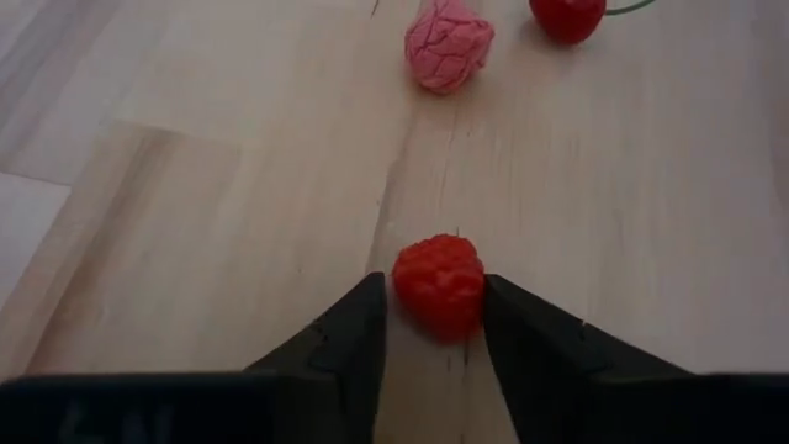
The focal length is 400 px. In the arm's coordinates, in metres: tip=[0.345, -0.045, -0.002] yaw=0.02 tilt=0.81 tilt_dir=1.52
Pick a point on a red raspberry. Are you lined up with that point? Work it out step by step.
Red raspberry: at (439, 284)
Spot straight below the gripper: (434, 295)
Error right in the image ≈ 0.000 m
Error up in the image ≈ 0.000 m
Image right, in the arm's axes = (cos(yaw), sin(yaw)) = (cos(0.02), sin(0.02)) = (1.000, 0.020)
Image up, in the arm's axes = (-sin(yaw), cos(yaw)) = (-0.020, 1.000)
Move = error right · image right + error up · image up = 0.000 · (1.000, 0.020) + 0.000 · (-0.020, 1.000) = (0.000, 0.000) m
New position = tip + move = (0.345, -0.045) + (0.000, 0.000) = (0.345, -0.045) m
Distance to move = √(0.000² + 0.000²) = 0.000 m
Lined up (within 0.02 m)? 0.000 < 0.02, so yes
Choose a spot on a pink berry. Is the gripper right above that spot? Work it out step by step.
Pink berry: at (449, 46)
Spot straight below the gripper: (434, 295)
Error right in the image ≈ 0.004 m
Error up in the image ≈ 0.074 m
Image right, in the arm's axes = (cos(yaw), sin(yaw)) = (cos(0.02), sin(0.02)) = (1.000, 0.020)
Image up, in the arm's axes = (-sin(yaw), cos(yaw)) = (-0.020, 1.000)
Move = error right · image right + error up · image up = 0.004 · (1.000, 0.020) + 0.074 · (-0.020, 1.000) = (0.003, 0.074) m
New position = tip + move = (0.345, -0.045) + (0.003, 0.074) = (0.348, 0.029) m
Distance to move = √(0.003² + 0.074²) = 0.074 m
Lined up (within 0.02 m)? 0.074 ≥ 0.02, so no
